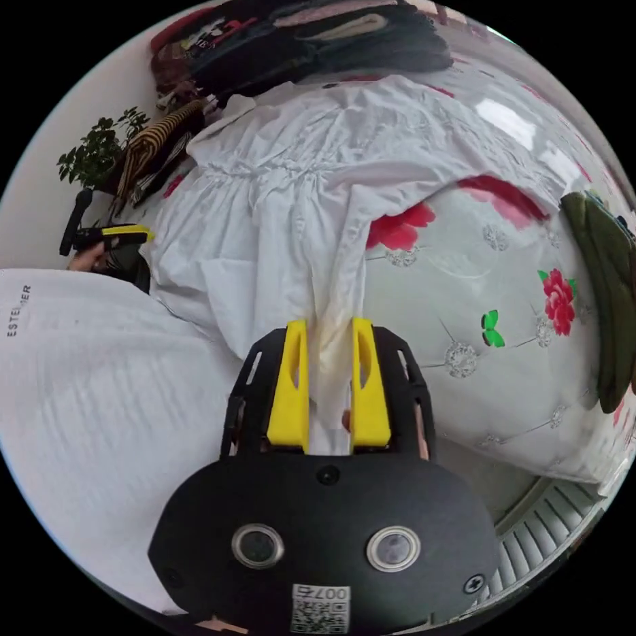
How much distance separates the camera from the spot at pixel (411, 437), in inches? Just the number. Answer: 2.1
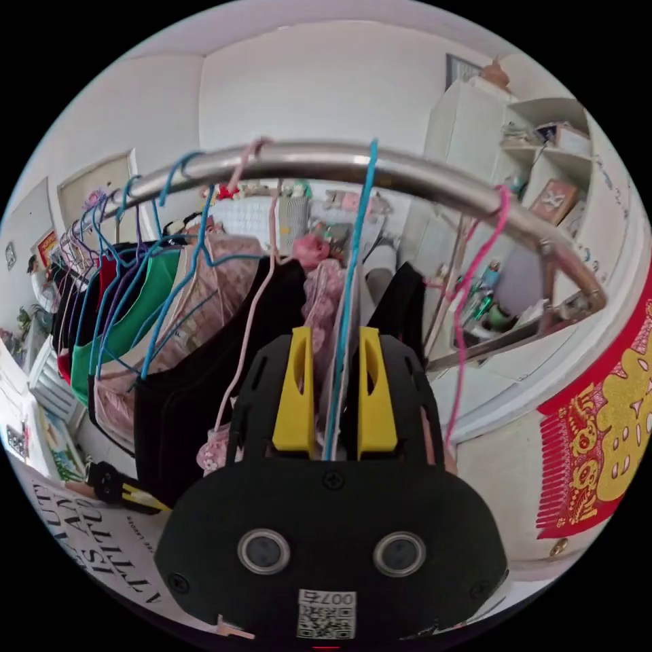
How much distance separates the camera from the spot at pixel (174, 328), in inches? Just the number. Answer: 7.9
